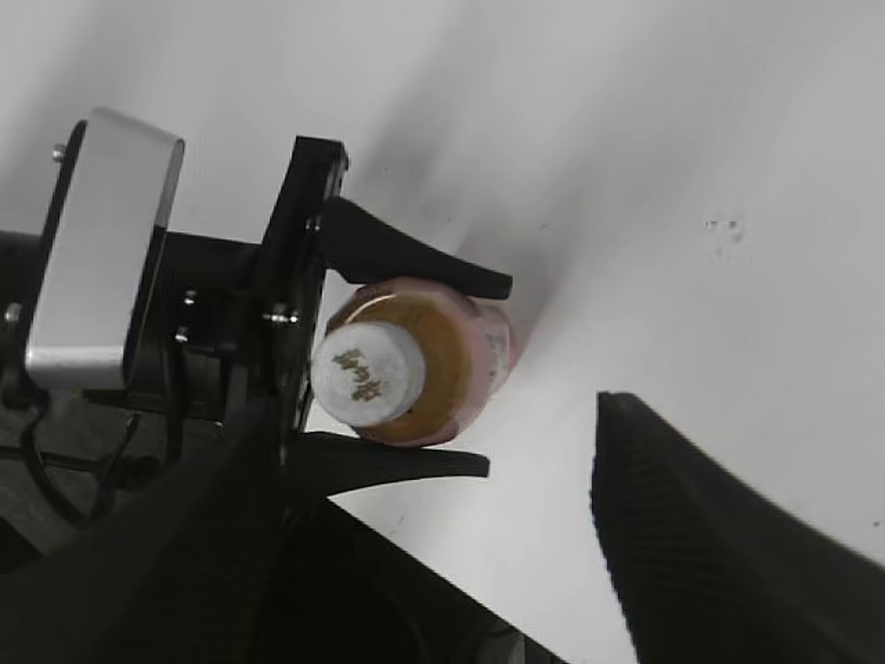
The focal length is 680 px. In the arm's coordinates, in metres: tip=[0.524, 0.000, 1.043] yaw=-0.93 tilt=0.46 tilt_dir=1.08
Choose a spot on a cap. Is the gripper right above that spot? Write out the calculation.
Cap: pixel (367, 378)
Going straight down, the gripper lands at: (529, 342)
Offset right in the image ≈ -0.029 m
Offset up in the image ≈ 0.006 m, after correcting for the viewing angle (in raw pixels, the point is below the landing spot)
Image right, in the arm's axes = (cos(yaw), sin(yaw)) = (cos(-0.93), sin(-0.93)) = (0.598, -0.802)
Image up, in the arm's axes = (-sin(yaw), cos(yaw)) = (0.802, 0.598)
Move = offset right × image right + offset up × image up = -0.029 × (0.598, -0.802) + 0.006 × (0.802, 0.598) = (-0.013, 0.027) m
Target = tip + move = (0.524, 0.000) + (-0.013, 0.027) = (0.511, 0.027) m
Distance to move = √((-0.013)² + 0.027²) = 0.030 m
Lined up (within 0.02 m)? 0.030 ≥ 0.02, so no
